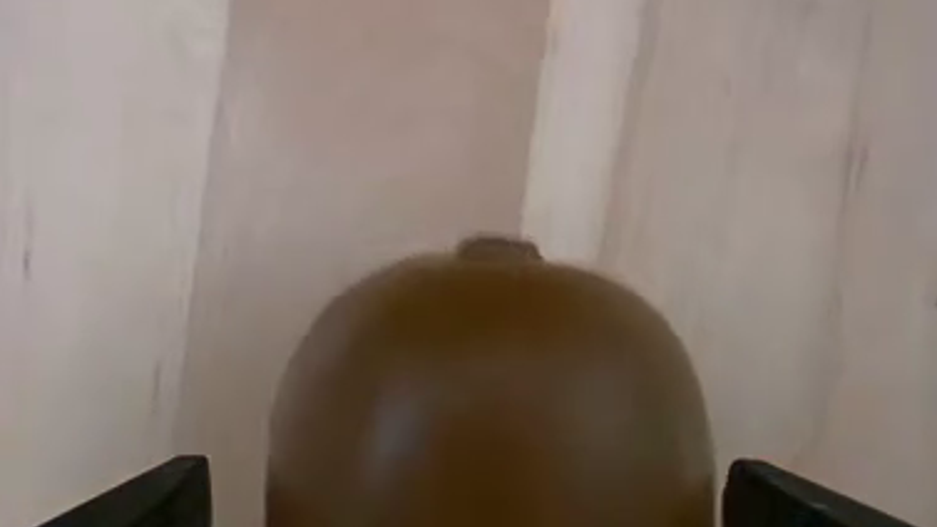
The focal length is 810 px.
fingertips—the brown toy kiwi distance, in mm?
~36 mm
